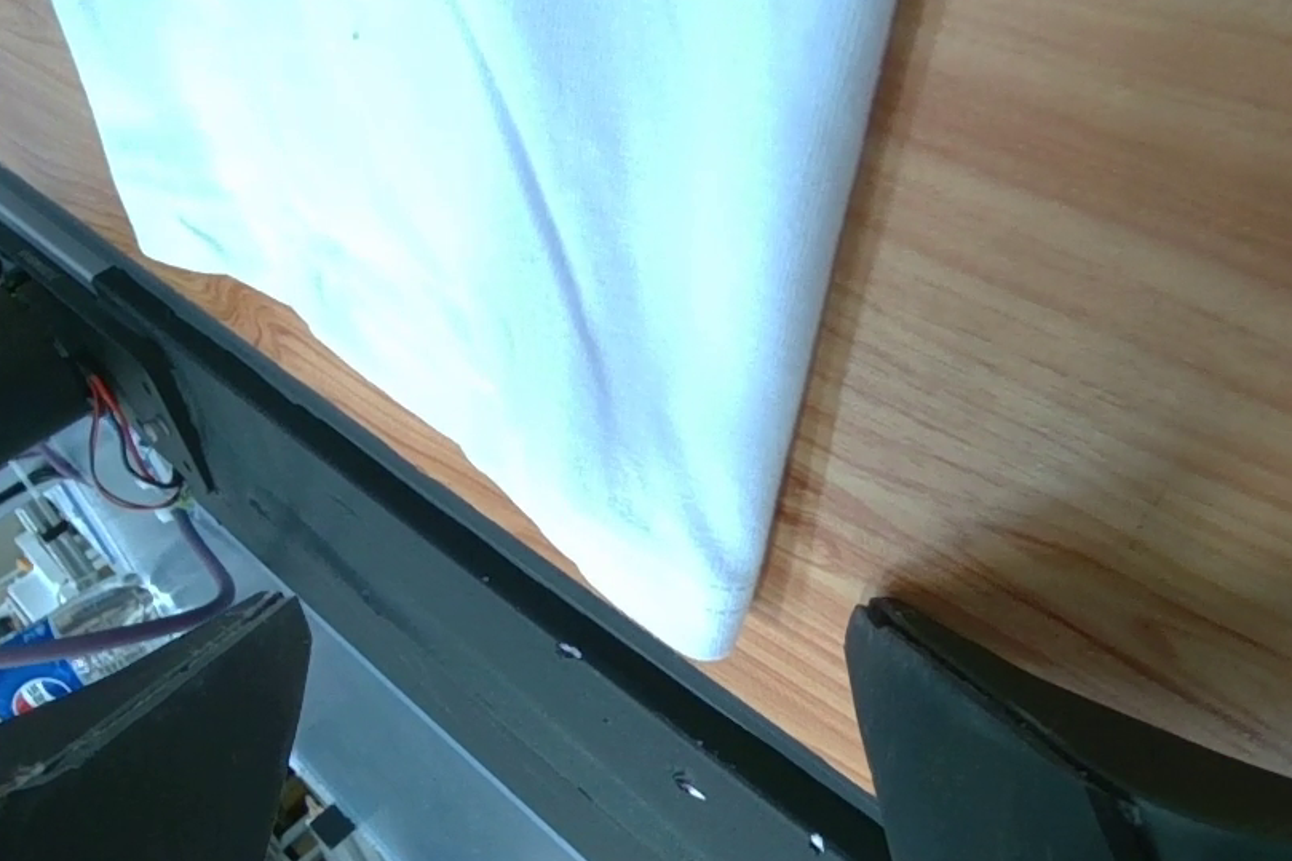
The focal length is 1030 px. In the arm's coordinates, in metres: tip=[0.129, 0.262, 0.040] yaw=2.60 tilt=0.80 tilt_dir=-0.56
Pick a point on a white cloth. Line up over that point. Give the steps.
White cloth: pixel (494, 134)
Where the gripper would land: (681, 525)
Offset right in the picture: about -0.041 m
Offset up in the picture: about 0.049 m
Picture right, in the arm's axes = (cos(yaw), sin(yaw)) = (cos(2.60), sin(2.60)) = (-0.857, 0.516)
Picture up, in the arm's axes = (-sin(yaw), cos(yaw)) = (-0.516, -0.857)
Move = offset right * picture right + offset up * picture up = -0.041 * (-0.857, 0.516) + 0.049 * (-0.516, -0.857) = (0.010, -0.063) m
Target = tip + move = (0.129, 0.262) + (0.010, -0.063) = (0.139, 0.199) m
Distance to move = sqrt(0.010^2 + (-0.063)^2) = 0.064 m
Already lined up (within 0.02 m)? 0.064 >= 0.02, so no
